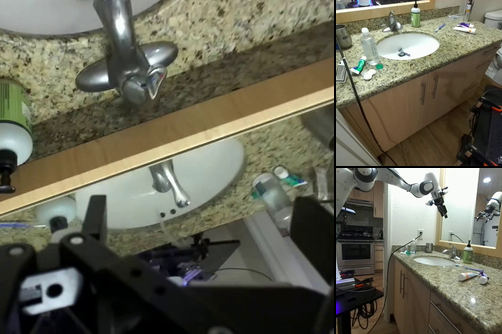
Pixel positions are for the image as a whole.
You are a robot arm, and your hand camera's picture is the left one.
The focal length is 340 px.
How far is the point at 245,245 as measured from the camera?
144.5 centimetres

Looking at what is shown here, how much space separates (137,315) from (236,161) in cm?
68.8

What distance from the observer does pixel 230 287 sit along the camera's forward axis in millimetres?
98

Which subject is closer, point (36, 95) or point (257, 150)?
point (36, 95)

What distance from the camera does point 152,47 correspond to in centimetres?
48.5

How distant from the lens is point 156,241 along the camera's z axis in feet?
3.027

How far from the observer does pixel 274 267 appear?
138.0 centimetres

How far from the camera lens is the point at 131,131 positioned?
1.589ft

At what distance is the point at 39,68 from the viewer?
466 millimetres

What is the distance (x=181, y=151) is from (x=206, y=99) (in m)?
0.090

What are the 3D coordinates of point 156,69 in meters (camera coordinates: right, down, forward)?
(-0.015, -0.139, 0.486)

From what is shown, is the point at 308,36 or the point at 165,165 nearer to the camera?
the point at 308,36

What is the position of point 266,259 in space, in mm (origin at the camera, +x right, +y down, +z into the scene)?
(399, 373, 1410)

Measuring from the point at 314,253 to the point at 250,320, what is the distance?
72mm

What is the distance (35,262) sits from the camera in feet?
0.344

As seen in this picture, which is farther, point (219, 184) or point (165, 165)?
point (219, 184)

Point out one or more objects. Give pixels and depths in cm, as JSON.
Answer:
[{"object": "faucet handle", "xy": [157, 81], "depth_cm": 46.7}, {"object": "pump-top soap bottle", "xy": [1, 108], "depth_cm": 40.7}]
